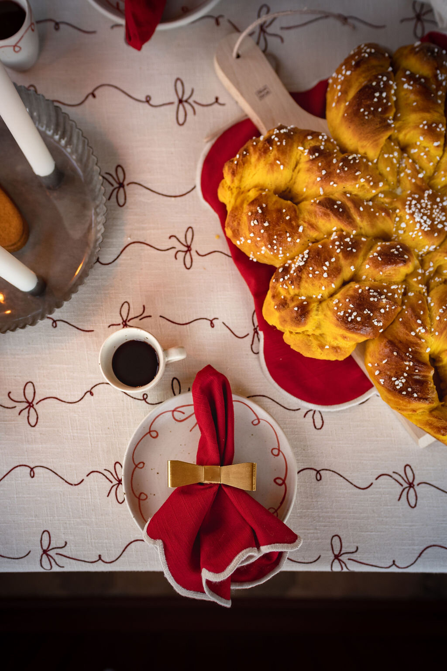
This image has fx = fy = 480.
The real-world width of the white ceramic plate @ (183,444) is close to 17.3 centimetres.
To grasp the white espresso cup @ (137,337), the gripper must open about 6.6 centimetres.
The physical width of the red cloth napkin @ (216,514) comes out to 13.8 centimetres.
The longest side of the brass bow napkin ring is approximately 8.3 centimetres.
